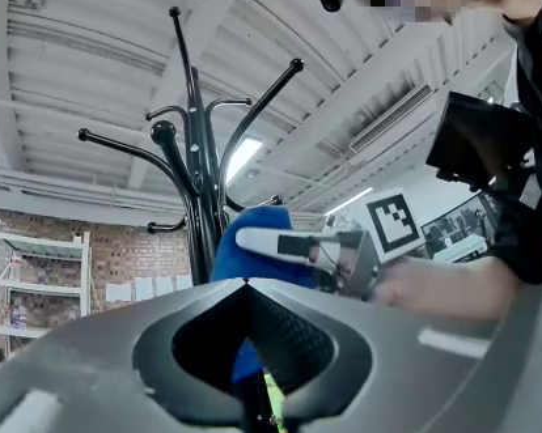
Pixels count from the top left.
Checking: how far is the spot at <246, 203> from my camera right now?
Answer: The range from the camera to the spot at <246, 203> is 372 cm.
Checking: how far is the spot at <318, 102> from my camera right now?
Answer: The range from the camera to the spot at <318, 102> is 204 cm.
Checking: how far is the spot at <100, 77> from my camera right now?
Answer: The range from the camera to the spot at <100, 77> is 99 cm.
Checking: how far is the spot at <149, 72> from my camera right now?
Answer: The range from the camera to the spot at <149, 72> is 115 cm.
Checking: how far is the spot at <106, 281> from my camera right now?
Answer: The range from the camera to the spot at <106, 281> is 181 cm.
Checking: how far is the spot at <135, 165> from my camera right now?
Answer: The range from the camera to the spot at <135, 165> is 181 cm.
